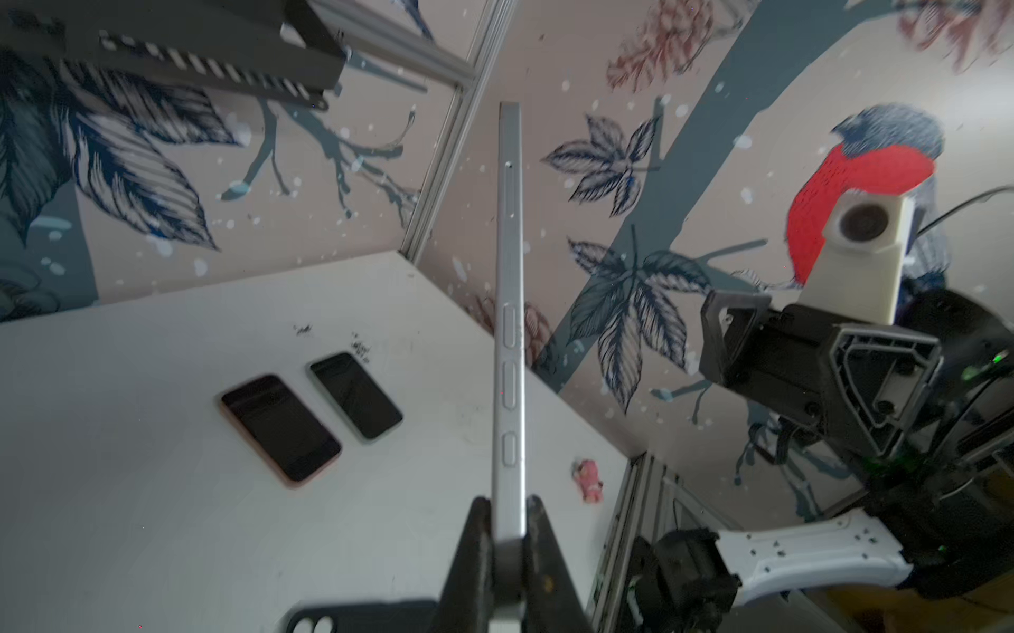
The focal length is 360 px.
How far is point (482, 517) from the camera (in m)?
0.083
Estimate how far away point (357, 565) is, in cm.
38.5
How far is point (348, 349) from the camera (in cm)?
59.6
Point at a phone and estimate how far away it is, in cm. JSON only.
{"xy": [293, 440], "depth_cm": 43.9}
